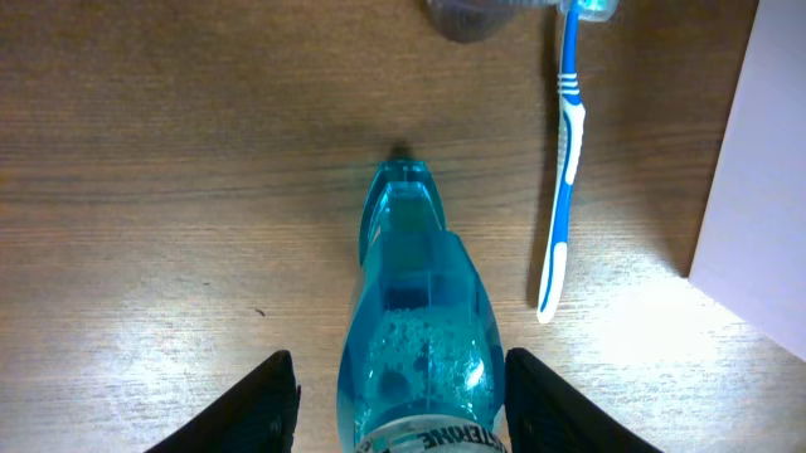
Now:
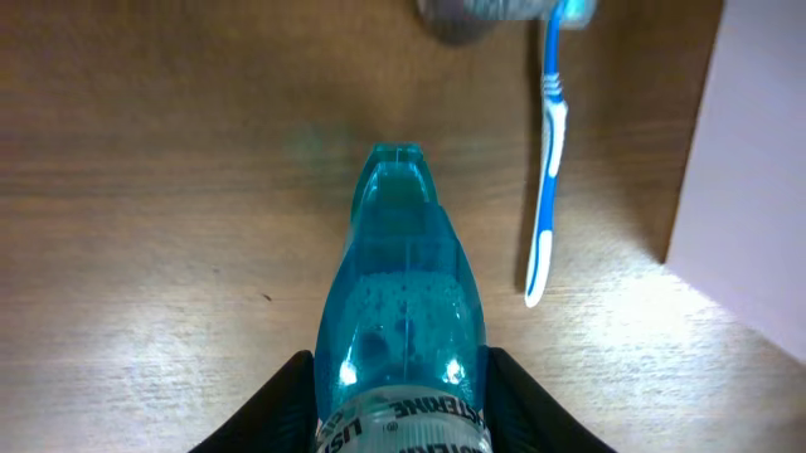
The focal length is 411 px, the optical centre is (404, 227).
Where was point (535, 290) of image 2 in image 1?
[549, 306]
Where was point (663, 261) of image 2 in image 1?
[686, 274]
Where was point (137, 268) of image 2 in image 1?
[121, 281]
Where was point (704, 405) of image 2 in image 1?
[727, 427]
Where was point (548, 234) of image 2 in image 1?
[563, 247]
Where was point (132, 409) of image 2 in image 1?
[117, 429]
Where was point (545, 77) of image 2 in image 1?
[563, 75]
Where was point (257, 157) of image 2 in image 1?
[248, 163]
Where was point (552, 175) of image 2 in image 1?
[568, 183]
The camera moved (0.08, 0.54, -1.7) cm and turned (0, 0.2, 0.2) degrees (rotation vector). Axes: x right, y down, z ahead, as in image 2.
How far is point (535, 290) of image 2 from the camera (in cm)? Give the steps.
Match in image 1: (549, 306)
Lens distortion: small
Without the rotation = (549, 306) rotated by (0, -0.2, -0.2) degrees = (548, 305)
Disparity in y = 305 − 290 = 15 px
Pixels from centre = 305 − 227 = 78 px
Depth = (focal length × move down − pixels from centre × move ahead) ÷ disparity = (411 × 0.54 − 78 × (-1.7)) ÷ 15 = (221.94 − (-132.6)) ÷ 15 = 354.54 ÷ 15 = 23.6 cm
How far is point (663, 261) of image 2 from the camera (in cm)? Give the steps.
Match in image 1: (686, 274)
Lens distortion: small
Without the rotation = (686, 274) rotated by (0, -0.2, -0.2) degrees = (684, 273)
Disparity in x = 684 − 663 = 21 px
Pixels from centre = 684 − 404 = 280 px
Depth = (focal length × move right − pixels from centre × move ahead) ÷ disparity = (411 × 0.08 − 280 × (-1.7)) ÷ 21 = (32.88 − (-476)) ÷ 21 = 508.88 ÷ 21 = 24.2 cm
